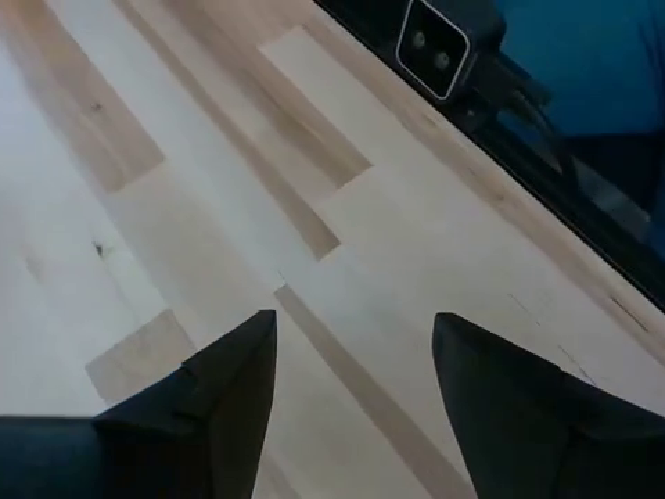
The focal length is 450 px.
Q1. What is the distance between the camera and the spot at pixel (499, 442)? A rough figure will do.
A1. Depth: 3 in.

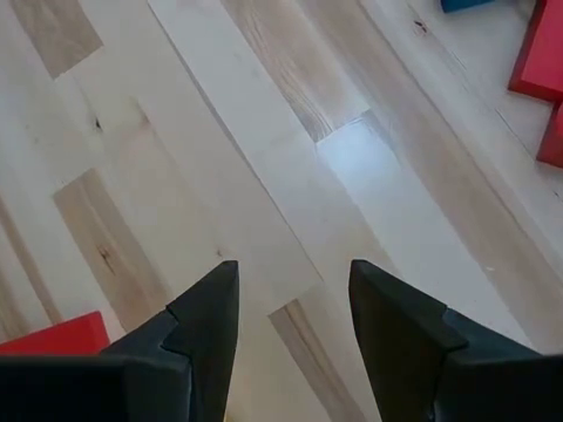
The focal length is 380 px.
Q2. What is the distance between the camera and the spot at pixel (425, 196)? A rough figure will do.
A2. Depth: 10 in.

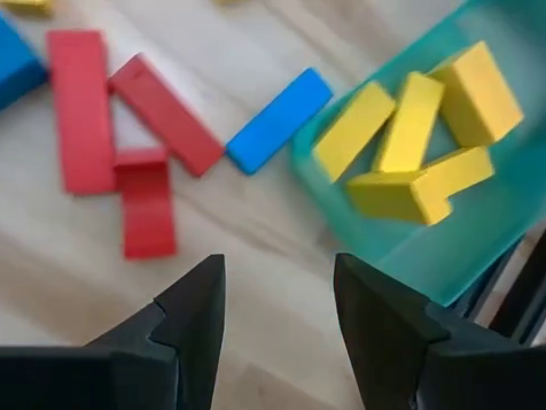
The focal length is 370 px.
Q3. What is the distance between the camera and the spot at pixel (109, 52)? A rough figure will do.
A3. Depth: 8 in.

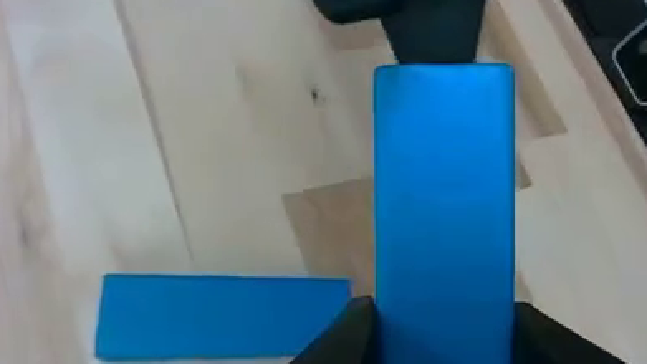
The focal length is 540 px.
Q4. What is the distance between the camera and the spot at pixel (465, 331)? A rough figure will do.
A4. Depth: 4 in.

